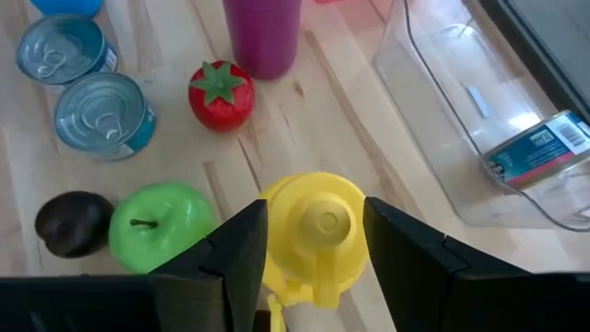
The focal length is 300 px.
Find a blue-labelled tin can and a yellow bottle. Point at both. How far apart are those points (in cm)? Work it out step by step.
Blue-labelled tin can: at (105, 115), depth: about 28.8 cm
Yellow bottle: at (316, 249), depth: about 11.4 cm
Difference across the image: about 20.6 cm
Depth difference = 28.8 - 11.4 = 17.4 cm
Total distance = sqrt(difference across the image^2 + depth difference^2) = sqrt(20.6^2 + 17.4^2) = 27.0 cm
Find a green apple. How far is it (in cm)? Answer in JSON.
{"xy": [162, 220], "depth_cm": 22.6}
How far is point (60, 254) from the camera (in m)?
0.239
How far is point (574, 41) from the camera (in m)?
0.369
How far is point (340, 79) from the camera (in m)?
0.349
